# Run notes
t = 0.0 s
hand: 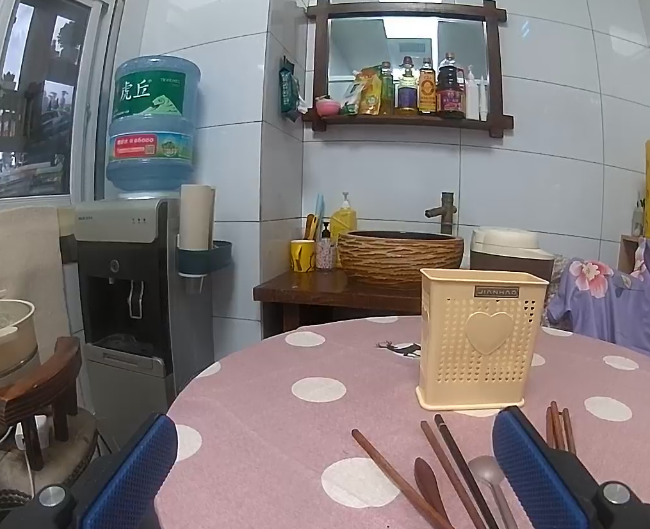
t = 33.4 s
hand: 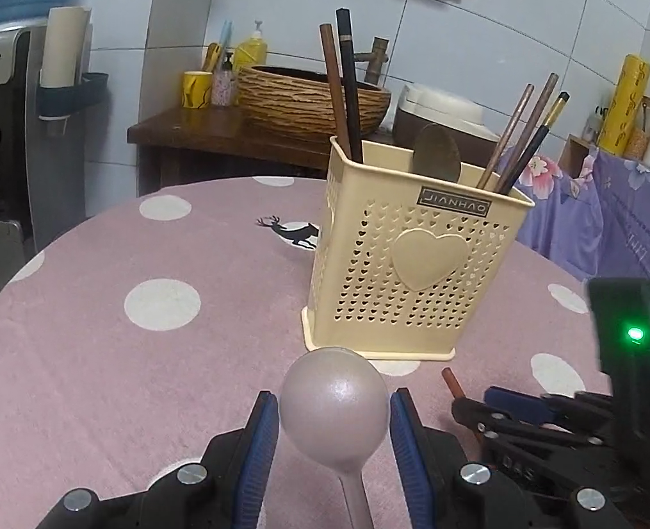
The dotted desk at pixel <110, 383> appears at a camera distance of 0.235 m.
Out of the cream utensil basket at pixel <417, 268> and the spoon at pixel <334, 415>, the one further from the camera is the cream utensil basket.
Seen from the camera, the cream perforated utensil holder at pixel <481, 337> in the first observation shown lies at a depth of 0.402 m.
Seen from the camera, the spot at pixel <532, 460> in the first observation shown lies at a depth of 0.075 m.
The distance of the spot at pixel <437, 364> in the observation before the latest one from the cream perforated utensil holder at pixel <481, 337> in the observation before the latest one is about 0.058 m.
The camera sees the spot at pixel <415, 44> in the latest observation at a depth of 1.077 m.
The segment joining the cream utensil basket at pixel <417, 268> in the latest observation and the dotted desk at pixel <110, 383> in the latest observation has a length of 0.230 m.
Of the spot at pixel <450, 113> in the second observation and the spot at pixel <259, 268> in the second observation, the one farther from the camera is the spot at pixel <450, 113> in the second observation.
